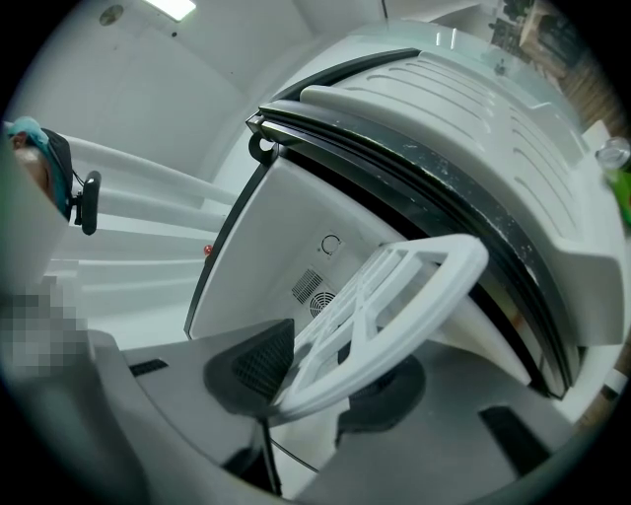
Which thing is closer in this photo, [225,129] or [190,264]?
[190,264]

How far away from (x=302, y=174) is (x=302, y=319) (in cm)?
33.5

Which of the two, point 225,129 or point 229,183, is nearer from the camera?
point 229,183

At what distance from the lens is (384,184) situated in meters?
0.08

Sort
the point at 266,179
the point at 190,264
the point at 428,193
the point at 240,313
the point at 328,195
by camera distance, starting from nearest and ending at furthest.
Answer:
the point at 428,193
the point at 328,195
the point at 266,179
the point at 240,313
the point at 190,264

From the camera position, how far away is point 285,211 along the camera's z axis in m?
0.22

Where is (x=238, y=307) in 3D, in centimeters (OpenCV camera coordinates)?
(-16.6, 12.1, 28.3)

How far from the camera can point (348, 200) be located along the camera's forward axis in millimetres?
126

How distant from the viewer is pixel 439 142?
60 millimetres

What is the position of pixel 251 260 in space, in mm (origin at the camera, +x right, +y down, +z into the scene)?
(-107, 18, 233)

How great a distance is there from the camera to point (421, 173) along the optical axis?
62mm

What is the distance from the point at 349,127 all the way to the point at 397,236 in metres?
0.09

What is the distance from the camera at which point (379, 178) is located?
0.248ft

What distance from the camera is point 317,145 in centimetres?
8.9

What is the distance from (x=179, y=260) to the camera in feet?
2.59

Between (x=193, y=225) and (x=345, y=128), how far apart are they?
1.08 m

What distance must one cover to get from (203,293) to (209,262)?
0.06 meters

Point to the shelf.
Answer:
(394,317)
